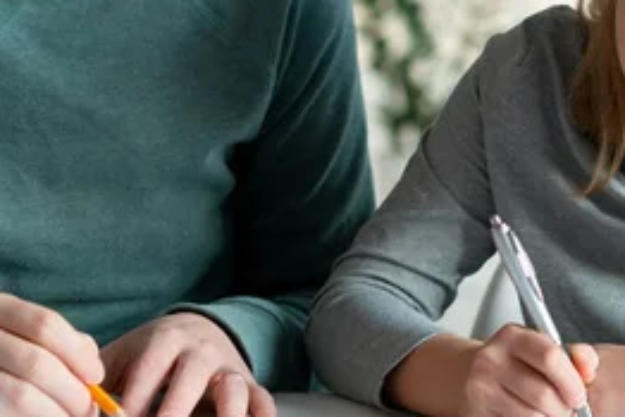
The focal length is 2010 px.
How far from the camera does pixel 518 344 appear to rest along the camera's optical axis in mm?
1490

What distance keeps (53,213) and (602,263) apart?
1.60 feet

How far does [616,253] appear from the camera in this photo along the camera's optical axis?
1767 mm

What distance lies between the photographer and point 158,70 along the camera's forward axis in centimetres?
182

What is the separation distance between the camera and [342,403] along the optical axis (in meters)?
1.64

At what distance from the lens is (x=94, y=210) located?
5.91 ft

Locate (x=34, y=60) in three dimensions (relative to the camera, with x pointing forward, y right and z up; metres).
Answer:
(1.77, -0.25, 0.13)

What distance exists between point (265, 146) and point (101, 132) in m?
0.17

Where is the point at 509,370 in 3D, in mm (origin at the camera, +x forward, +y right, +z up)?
(1469, 142, -117)

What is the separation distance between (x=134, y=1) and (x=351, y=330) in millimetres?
375

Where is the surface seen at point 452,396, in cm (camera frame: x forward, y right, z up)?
(152, 10, -14)

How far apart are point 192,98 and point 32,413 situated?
0.52m

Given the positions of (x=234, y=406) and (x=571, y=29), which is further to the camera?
(x=571, y=29)

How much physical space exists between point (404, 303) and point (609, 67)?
0.28 m

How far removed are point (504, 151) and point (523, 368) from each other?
1.23 ft

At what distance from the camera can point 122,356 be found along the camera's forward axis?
5.16 ft

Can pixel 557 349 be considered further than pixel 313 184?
No

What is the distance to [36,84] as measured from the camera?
177 cm

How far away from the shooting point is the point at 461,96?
185cm

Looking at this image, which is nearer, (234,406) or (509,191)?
(234,406)

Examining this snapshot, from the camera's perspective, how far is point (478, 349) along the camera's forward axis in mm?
1519
